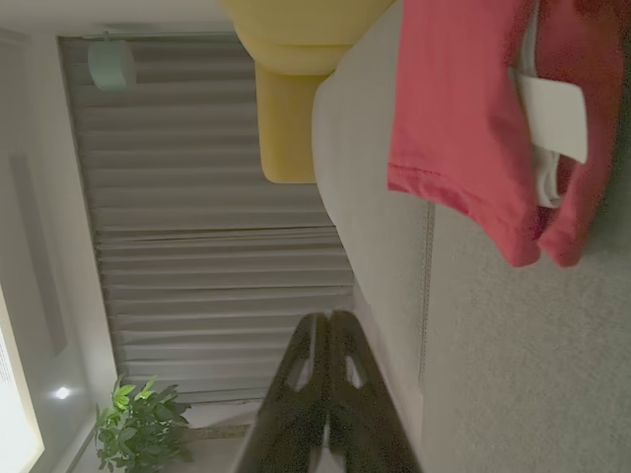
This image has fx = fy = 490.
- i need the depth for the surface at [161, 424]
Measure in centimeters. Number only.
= 344.4
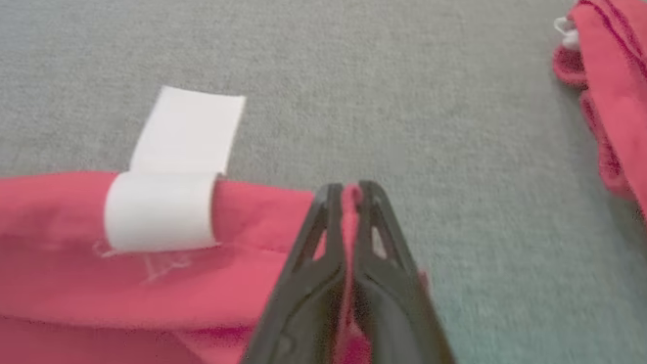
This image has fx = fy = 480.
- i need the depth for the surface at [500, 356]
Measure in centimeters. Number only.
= 15.1
